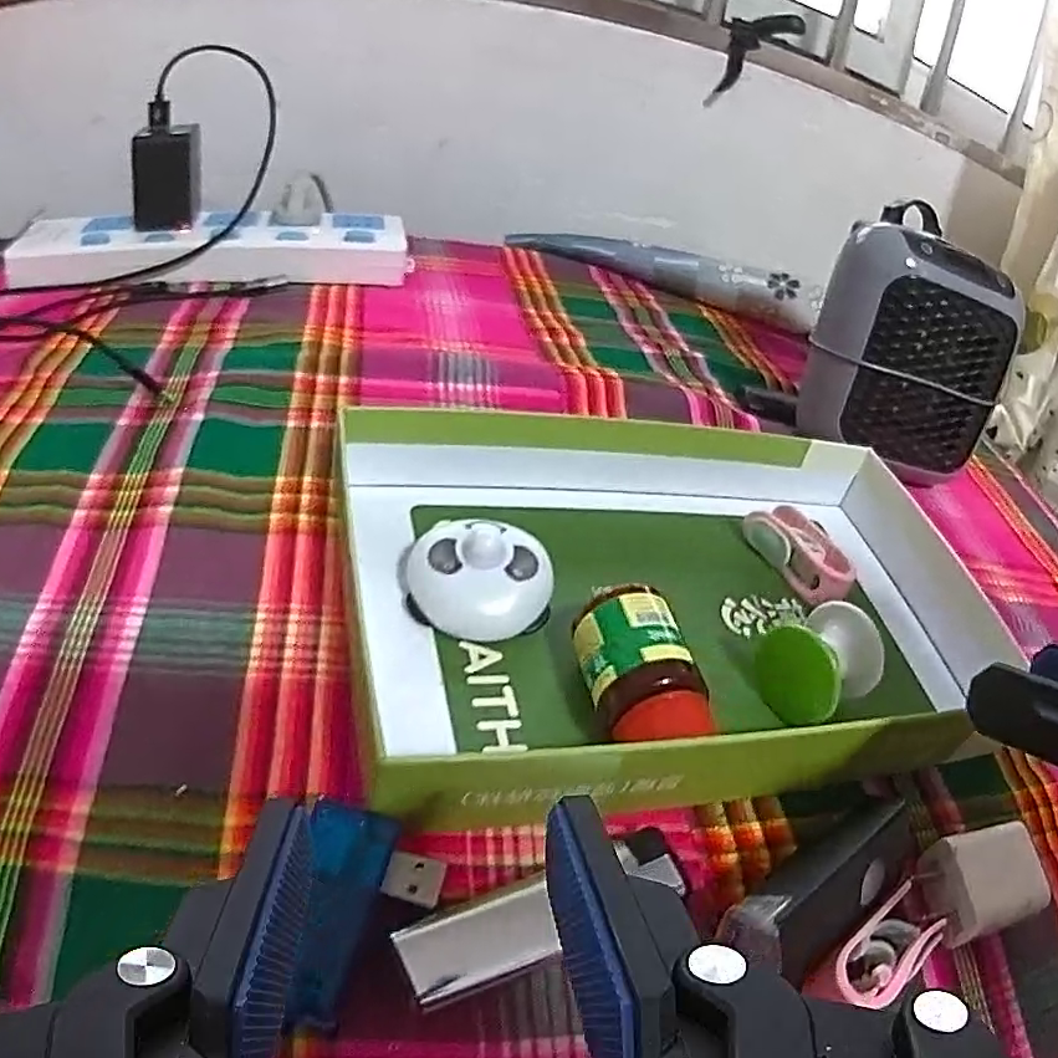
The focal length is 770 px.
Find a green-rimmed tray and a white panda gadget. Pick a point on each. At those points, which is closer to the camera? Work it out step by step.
Green-rimmed tray: at (586, 435), depth ≈ 28.0 cm
White panda gadget: at (478, 579), depth ≈ 23.0 cm
Comparison: 23.0 < 28.0
Closer: white panda gadget
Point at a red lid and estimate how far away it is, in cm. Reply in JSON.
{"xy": [665, 717], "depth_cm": 19.1}
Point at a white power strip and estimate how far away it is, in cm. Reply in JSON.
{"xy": [321, 261], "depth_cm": 41.6}
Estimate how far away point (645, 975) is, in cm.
7.7
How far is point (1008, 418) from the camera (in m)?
0.540
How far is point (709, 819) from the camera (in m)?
0.202
